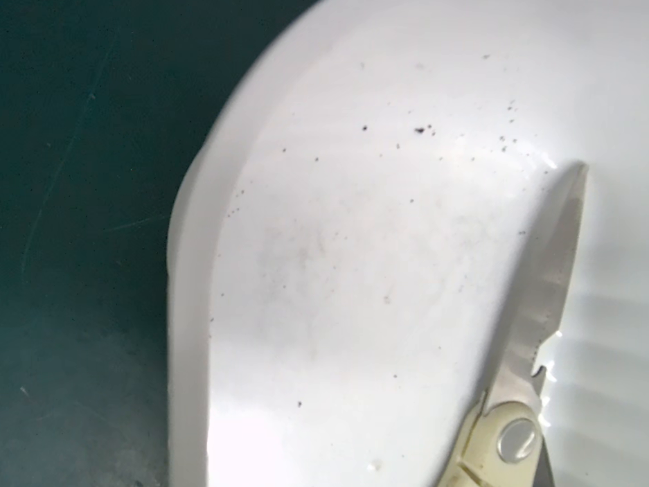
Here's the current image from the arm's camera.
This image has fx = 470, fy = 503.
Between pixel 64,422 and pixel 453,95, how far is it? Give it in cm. 15.9 cm
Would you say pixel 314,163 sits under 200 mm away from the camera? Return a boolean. True
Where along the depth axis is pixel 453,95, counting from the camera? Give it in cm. 15.2 cm
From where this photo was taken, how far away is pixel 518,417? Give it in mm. 182 mm
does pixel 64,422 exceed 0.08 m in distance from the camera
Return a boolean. True
